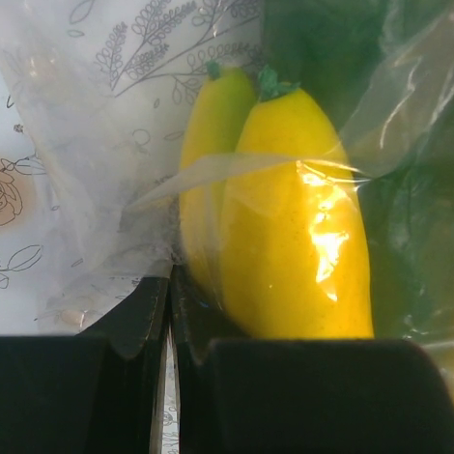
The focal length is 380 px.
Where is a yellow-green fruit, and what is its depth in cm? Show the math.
Location: (295, 261)
Opposite edges: (221, 219), (359, 211)
Span in pixels = sqrt((359 - 221)**2 + (219 - 211)**2) = 138 px
True span ~ 3.9 cm
Distance from the camera = focal length * true span / span in pixels = 380 * 3.9 / 138 = 10.7 cm
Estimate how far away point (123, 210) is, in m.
0.141
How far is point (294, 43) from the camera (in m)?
0.107
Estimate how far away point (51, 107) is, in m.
0.121
